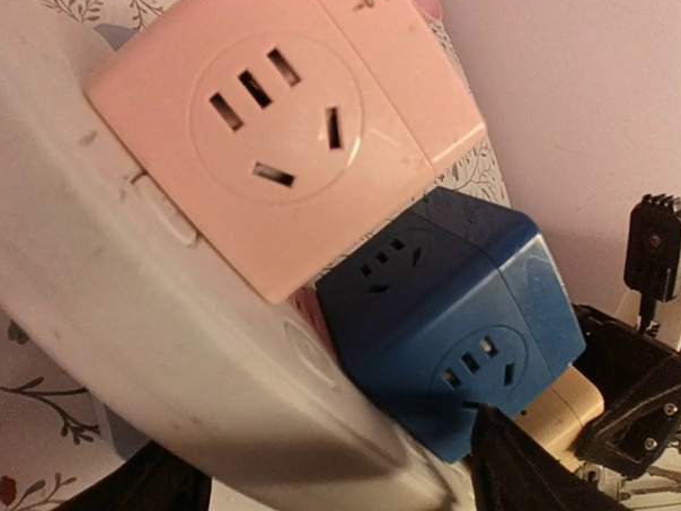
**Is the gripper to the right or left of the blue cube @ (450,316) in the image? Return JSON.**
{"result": "left"}

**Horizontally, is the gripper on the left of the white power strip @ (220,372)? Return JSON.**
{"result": false}

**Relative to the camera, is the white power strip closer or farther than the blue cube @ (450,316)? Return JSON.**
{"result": "closer"}

